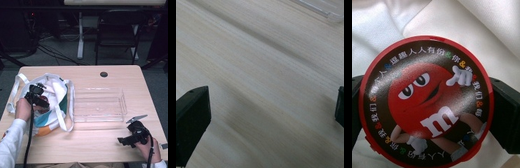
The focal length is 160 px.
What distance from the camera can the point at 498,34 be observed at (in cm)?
13.4

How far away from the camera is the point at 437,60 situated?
72 mm

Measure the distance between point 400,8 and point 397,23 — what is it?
0.015 meters

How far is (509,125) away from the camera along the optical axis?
0.258ft

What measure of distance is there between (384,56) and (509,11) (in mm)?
100

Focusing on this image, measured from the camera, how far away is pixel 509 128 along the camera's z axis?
0.078 m

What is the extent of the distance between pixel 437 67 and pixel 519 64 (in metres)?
0.105

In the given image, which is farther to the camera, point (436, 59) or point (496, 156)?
point (496, 156)

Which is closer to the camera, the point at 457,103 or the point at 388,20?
the point at 457,103

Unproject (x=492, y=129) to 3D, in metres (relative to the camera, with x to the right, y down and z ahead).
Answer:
(0.029, 0.024, 0.090)

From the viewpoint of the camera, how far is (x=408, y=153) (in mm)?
69

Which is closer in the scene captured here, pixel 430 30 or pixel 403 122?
pixel 403 122

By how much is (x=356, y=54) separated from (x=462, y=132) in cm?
12.8

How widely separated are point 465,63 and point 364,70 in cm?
11.3

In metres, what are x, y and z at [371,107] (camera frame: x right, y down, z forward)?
(-0.028, 0.010, 0.069)

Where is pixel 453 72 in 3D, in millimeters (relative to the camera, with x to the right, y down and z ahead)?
(7, -5, 73)

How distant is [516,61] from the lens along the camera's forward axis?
0.150 m

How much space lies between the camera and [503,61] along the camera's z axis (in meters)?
0.151

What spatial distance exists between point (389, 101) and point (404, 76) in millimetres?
13

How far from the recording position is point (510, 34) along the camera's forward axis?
13.0 centimetres

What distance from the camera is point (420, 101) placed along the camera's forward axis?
0.233 feet
